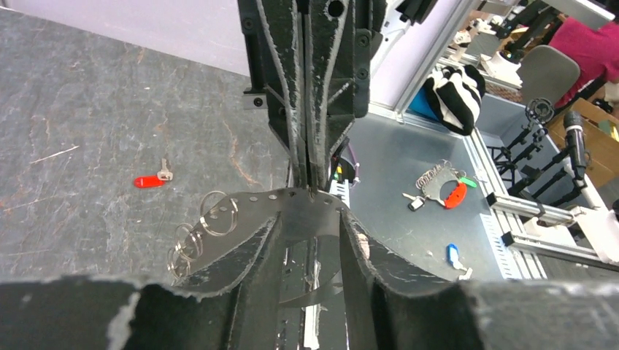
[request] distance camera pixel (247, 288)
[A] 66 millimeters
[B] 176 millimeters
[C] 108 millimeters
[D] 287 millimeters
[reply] A
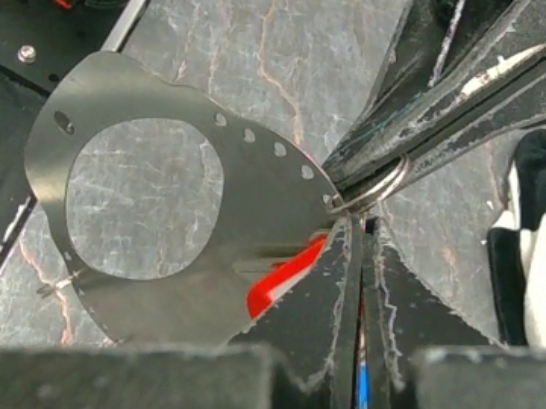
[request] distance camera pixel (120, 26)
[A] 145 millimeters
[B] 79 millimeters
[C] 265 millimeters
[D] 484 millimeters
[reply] D
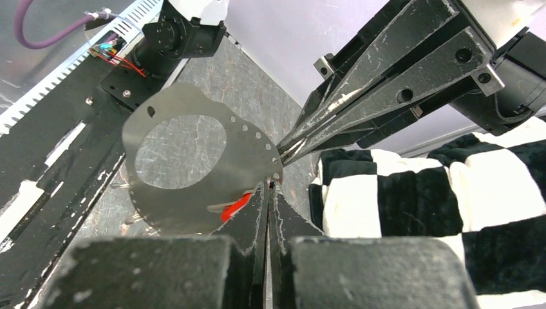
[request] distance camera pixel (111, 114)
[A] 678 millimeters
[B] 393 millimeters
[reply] B
